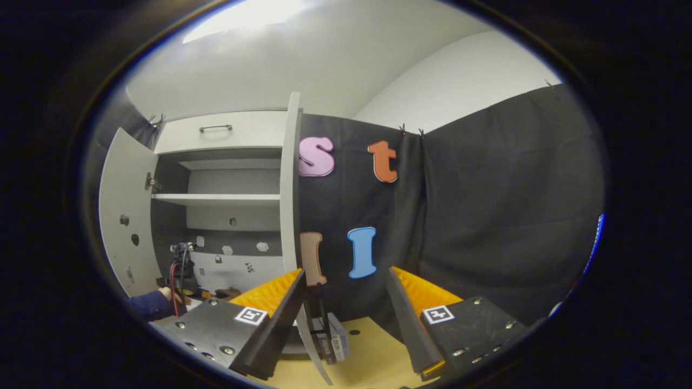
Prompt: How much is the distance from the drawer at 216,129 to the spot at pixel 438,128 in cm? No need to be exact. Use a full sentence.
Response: The actual distance between the drawer at 216,129 and the spot at pixel 438,128 is close to 116 cm.

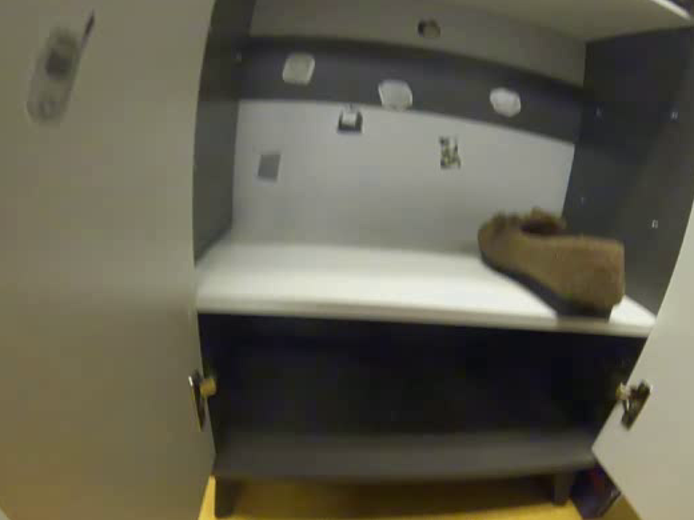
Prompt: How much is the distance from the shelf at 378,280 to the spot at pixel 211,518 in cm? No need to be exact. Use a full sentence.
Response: The actual distance between the shelf at 378,280 and the spot at pixel 211,518 is close to 36 cm.

